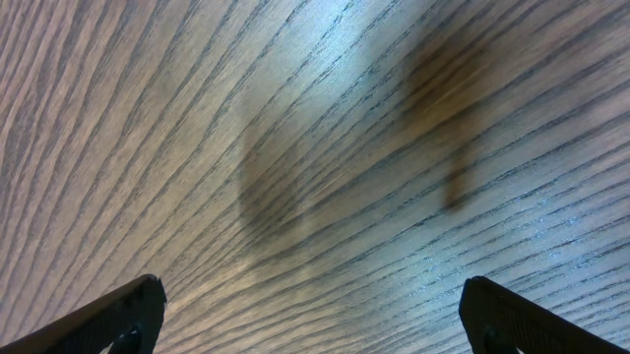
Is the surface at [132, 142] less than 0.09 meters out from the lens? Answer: nope
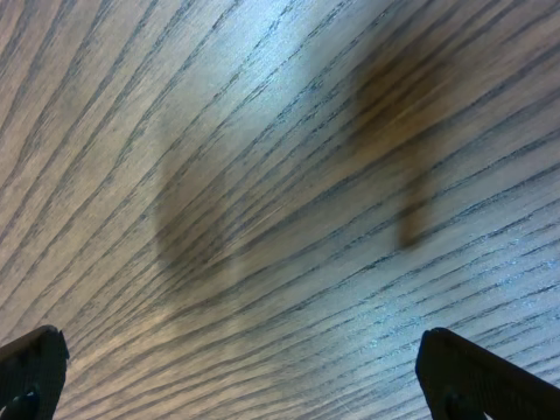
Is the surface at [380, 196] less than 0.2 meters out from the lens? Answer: yep
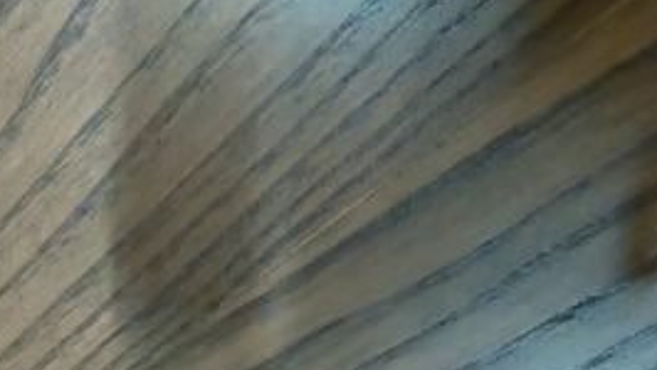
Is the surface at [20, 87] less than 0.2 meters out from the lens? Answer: yep
